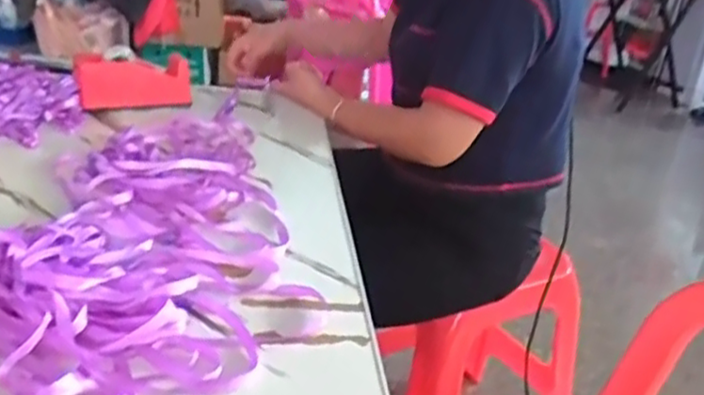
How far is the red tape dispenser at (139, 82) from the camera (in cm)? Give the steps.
Edge pixels: (76, 82), (190, 82)
Real size ≈ 15.6 cm
Apparent size = 190 - 76 = 114 px
Focal length ≈ 700 px
Distance from the camera = focal length * real size / apparent size = 700 * 15.6 / 114 = 95.8 cm
